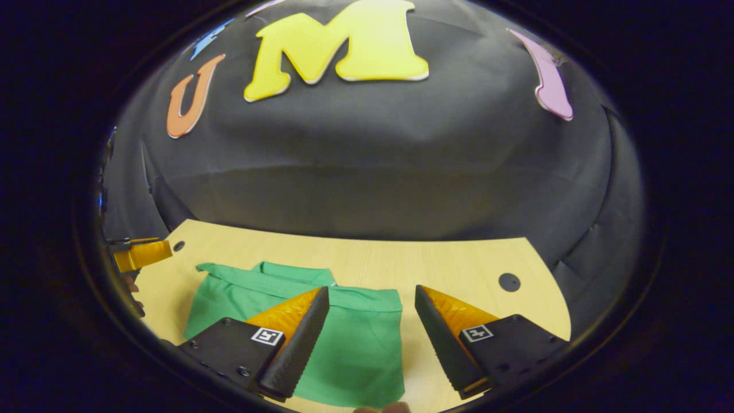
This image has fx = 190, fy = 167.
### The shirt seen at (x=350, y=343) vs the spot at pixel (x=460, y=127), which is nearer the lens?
The shirt seen at (x=350, y=343) is closer.

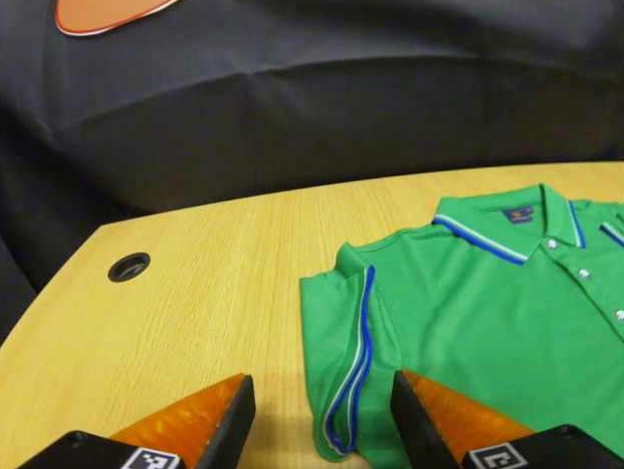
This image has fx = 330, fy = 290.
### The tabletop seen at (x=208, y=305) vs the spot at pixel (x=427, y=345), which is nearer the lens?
The spot at pixel (x=427, y=345) is closer.

